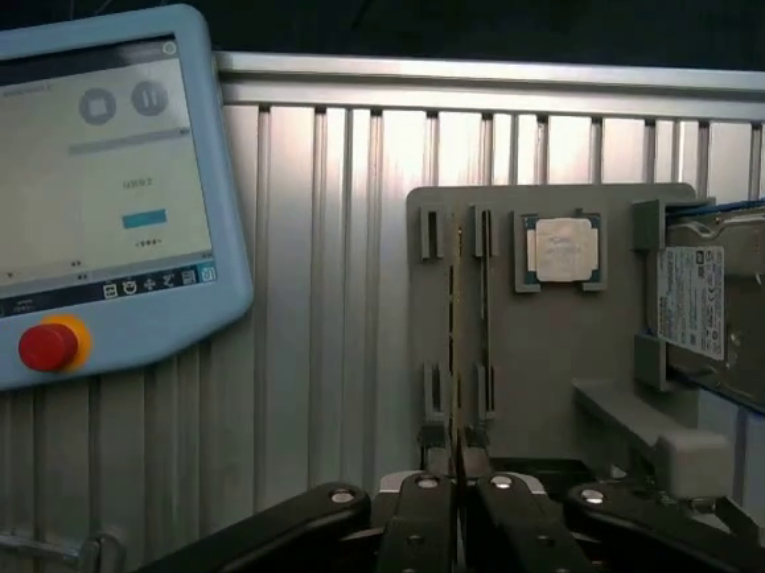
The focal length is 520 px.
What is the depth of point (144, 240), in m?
0.34
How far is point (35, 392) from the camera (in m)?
0.37
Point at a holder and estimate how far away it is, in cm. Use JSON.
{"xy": [555, 355], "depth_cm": 37.1}
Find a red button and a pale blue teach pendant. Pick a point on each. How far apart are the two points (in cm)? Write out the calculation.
Red button: at (48, 345), depth ≈ 31.1 cm
Pale blue teach pendant: at (91, 185), depth ≈ 33.7 cm
Difference in the image plane ≈ 10.1 cm
Depth difference = 33.7 − 31.1 = 2.6 cm
Straight-line distance = √(difference in the image plane² + depth difference²) = √(10.1² + 2.6²) = 10.4 cm
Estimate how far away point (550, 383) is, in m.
0.37
